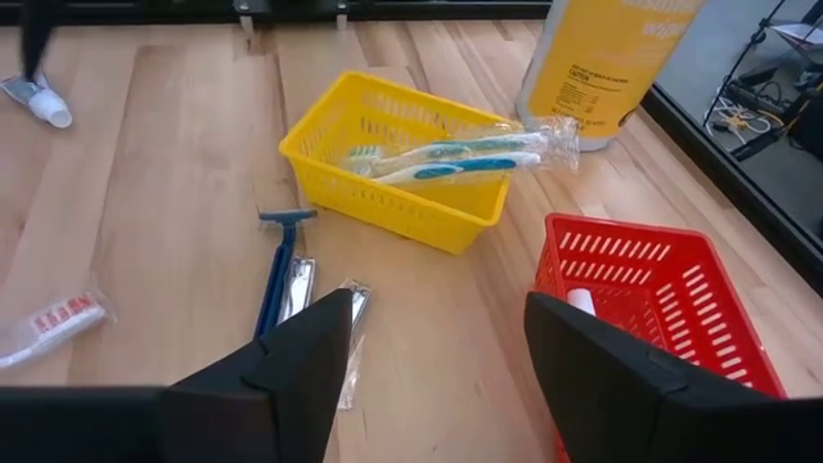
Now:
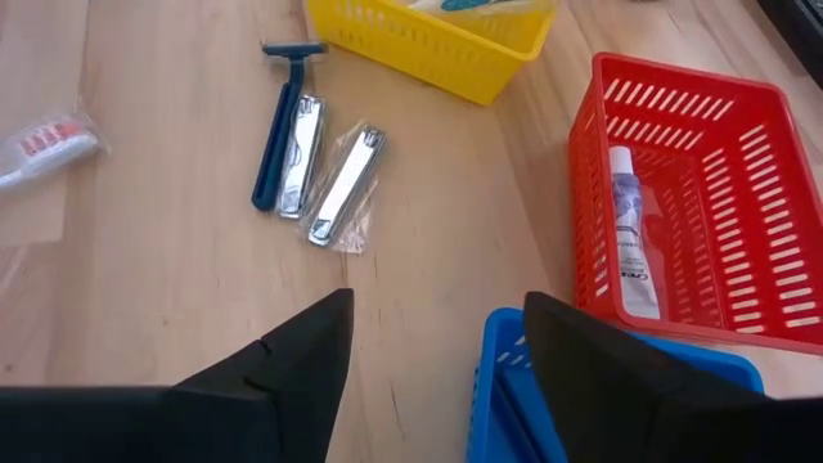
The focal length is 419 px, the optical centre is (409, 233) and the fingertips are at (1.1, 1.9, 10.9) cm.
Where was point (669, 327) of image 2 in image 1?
out of view
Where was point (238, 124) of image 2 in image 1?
[236, 285]
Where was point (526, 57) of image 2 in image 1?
[488, 223]
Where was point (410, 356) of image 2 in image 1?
out of view
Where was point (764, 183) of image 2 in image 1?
[708, 312]
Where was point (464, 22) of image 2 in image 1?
[433, 192]
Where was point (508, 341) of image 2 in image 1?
out of view
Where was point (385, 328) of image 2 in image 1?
out of view
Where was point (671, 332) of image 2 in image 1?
out of view
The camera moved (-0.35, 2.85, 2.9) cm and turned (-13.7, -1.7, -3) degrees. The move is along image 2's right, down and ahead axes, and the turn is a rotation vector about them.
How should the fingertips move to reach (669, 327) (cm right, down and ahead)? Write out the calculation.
In image 1: out of view, so can't triangulate
Estimated depth ≈ 17.4 cm
Right of the camera = (x - centre x) × depth / focal length = (669 - 409) × 17.4 / 419 = 10.8 cm
Down from the camera = (y - centre y) × depth / focal length = (327 - 233) × 17.4 / 419 = 3.9 cm
From the fingertips = (right, down, depth) - fingertips = (10.8, 3.9, 17.4) - (1.1, 1.9, 10.9) = (9.7, 2.0, 6.5) cm
Between the fingers? no
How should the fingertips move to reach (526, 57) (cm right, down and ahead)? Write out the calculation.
In image 1: (488, 223)
Lens distortion: small
Corrected for the turn = (488, 223) rotated by (13.7, 1.7, 3) degrees = (507, 125)
Disparity in y = 125 - 57 = 68 px
Pixels from centre = 125 - 233 = -108 px
Depth = (focal length × move down - pixels from centre × move ahead) / disparity = (419 × 2.85 - (-108) × 2.9) / 68 = (1194.15 - (-313.2)) / 68 = 1507.35 / 68 = 22.2 cm
Right of the camera ≈ 6.3 cm
Down from the camera ≈ -9.4 cm
From the fingertips = (right, down, depth) - fingertips = (6.3, -9.4, 22.2) - (1.1, 1.9, 10.9) = (5.2, -11.3, 11.3) cm
Between the fingers? no
